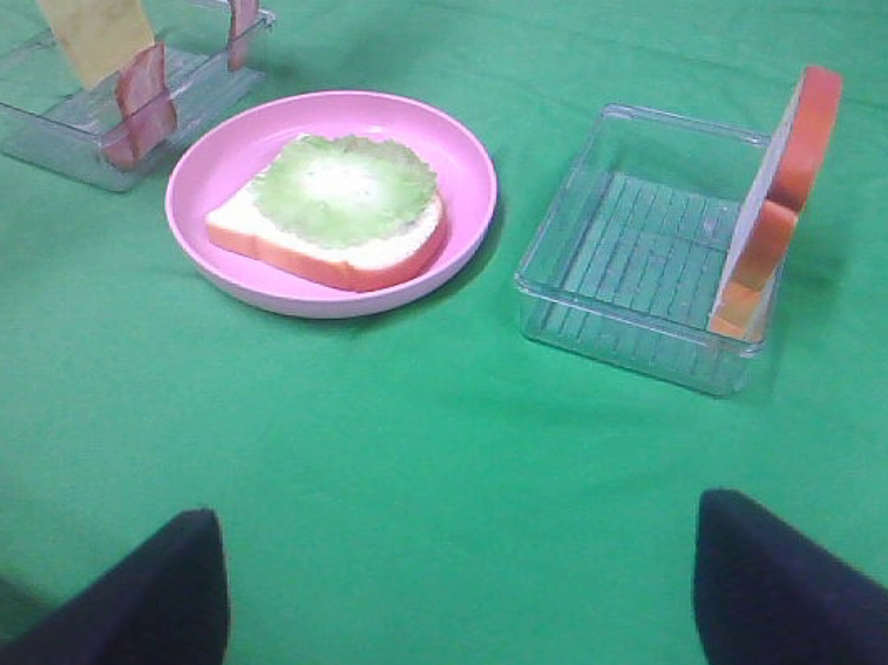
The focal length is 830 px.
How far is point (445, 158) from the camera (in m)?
0.57
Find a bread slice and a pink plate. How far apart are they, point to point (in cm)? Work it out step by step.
Bread slice: pixel (342, 213), depth ≈ 50.4 cm
Pink plate: pixel (239, 146), depth ≈ 56.9 cm
Gap across the image ≈ 9.6 cm
Depth gap = 56.9 − 50.4 = 6.5 cm
Total distance = √(gap across the image² + depth gap²) = √(9.6² + 6.5²) = 11.6 cm
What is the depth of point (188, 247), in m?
0.48
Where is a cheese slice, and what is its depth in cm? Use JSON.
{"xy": [95, 15], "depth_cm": 50.6}
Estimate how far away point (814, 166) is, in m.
0.40
